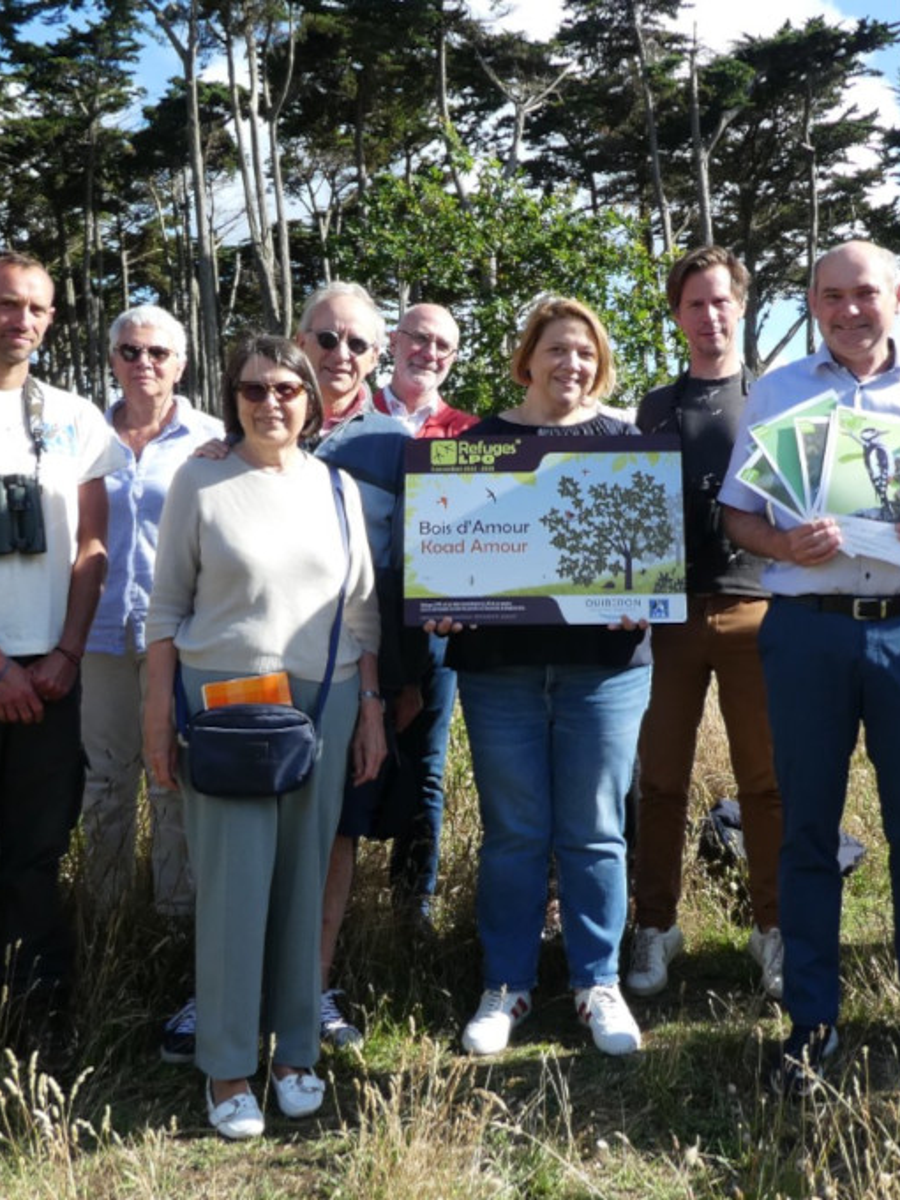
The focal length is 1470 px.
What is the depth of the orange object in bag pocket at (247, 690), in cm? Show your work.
Endpoints: (202, 693), (290, 688)
Real span ≈ 23.7 cm
Span in pixels = √((290 - 202)² + (693 - 688)²) = 88 px
Depth = focal length × real span / span in pixels = 1470 × 23.7 / 88 = 395.9 cm
